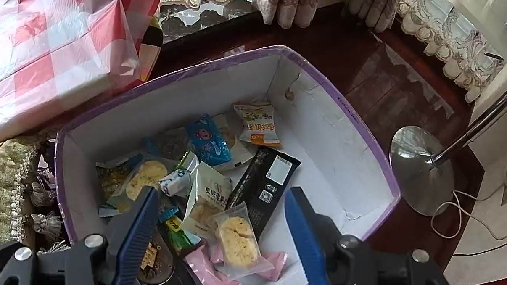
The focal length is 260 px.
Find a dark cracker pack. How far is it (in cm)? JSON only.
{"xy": [261, 186], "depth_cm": 32.6}
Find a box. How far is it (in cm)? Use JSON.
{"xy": [345, 177], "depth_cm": 31.0}
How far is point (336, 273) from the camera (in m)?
0.065
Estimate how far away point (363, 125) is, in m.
0.264
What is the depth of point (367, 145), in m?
0.264
